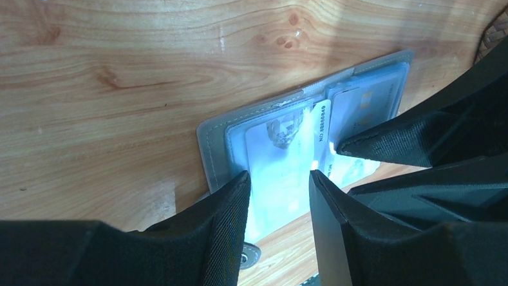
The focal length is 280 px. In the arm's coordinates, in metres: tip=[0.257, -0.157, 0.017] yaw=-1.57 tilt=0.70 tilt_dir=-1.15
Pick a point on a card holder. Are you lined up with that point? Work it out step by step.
Card holder: at (273, 139)
Spot straight below the gripper: (266, 162)
Error right in the image ~ 0.005 m
Error up in the image ~ 0.014 m
Image right, in the arm's axes = (cos(yaw), sin(yaw)) = (cos(-1.57), sin(-1.57)) = (0.001, -1.000)
Image up, in the arm's axes = (-sin(yaw), cos(yaw)) = (1.000, 0.001)
Move = error right * image right + error up * image up = 0.005 * (0.001, -1.000) + 0.014 * (1.000, 0.001) = (0.014, -0.005) m
New position = tip + move = (0.257, -0.157) + (0.014, -0.005) = (0.271, -0.162) m
Distance to move = sqrt(0.014**2 + (-0.005)**2) = 0.015 m
Lined up (within 0.02 m)? 0.015 < 0.02, so yes
